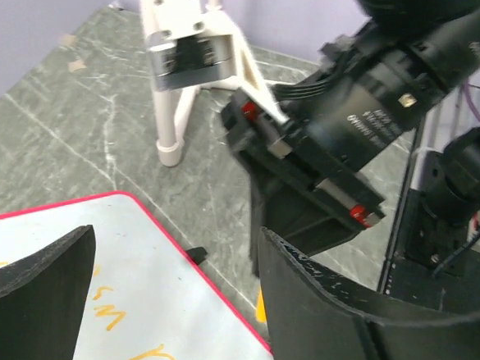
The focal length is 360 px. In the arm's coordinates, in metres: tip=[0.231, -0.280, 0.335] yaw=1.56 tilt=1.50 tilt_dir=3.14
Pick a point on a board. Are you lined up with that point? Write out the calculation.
Board: at (166, 337)
Spot straight below the gripper: (195, 354)
Offset right in the picture ~ -0.028 m
Offset up in the picture ~ 0.014 m
Picture right, in the arm's axes = (cos(yaw), sin(yaw)) = (cos(1.56), sin(1.56)) = (0.011, 1.000)
Picture up, in the arm's axes = (-sin(yaw), cos(yaw)) = (-1.000, 0.011)
Move = offset right * picture right + offset up * picture up = -0.028 * (0.011, 1.000) + 0.014 * (-1.000, 0.011) = (-0.014, -0.028) m
Target = tip + move = (0.231, -0.280) + (-0.014, -0.028) = (0.217, -0.308) m
Length of the move = sqrt((-0.014)**2 + (-0.028)**2) = 0.031 m
Lined up (within 0.02 m)? 0.031 >= 0.02, so no
